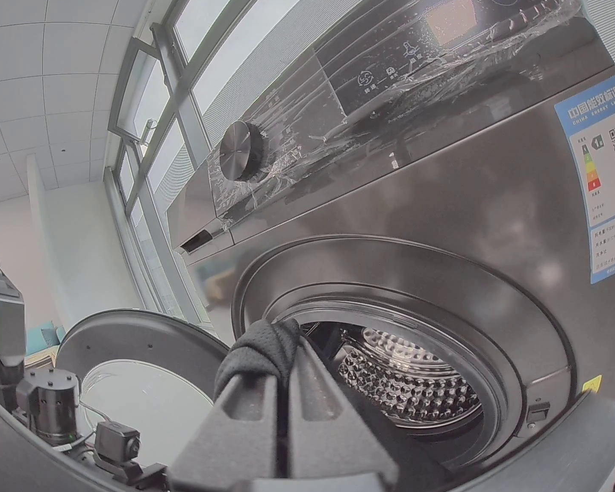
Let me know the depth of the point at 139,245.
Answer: 3157 mm.
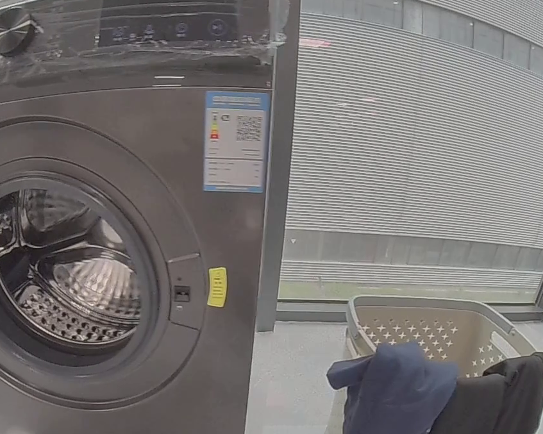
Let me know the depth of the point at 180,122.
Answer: 355 mm.
